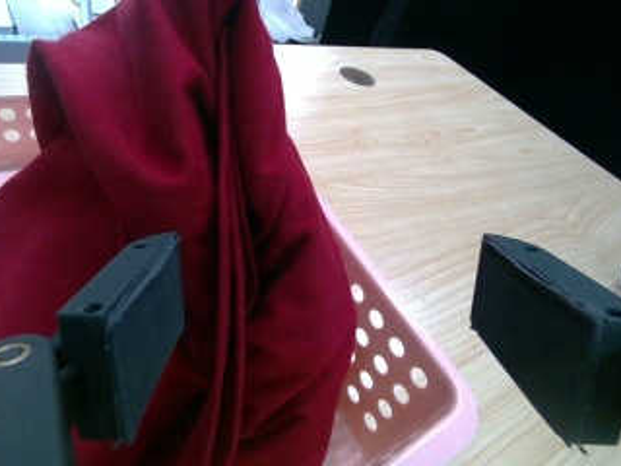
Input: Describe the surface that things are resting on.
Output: It is a light wood-grain tabletop with a round dark spot near its far edge.
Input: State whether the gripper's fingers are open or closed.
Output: The gripper's fingers are open, with a wide gap between them.
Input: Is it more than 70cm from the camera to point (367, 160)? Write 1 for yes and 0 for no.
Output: 0
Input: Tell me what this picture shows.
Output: A dark red cloth sits in a pink plastic basket with round holes on a light wooden table, with black gripper fingers on either side of the view.
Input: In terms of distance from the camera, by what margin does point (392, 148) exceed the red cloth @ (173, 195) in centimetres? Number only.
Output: 34.2
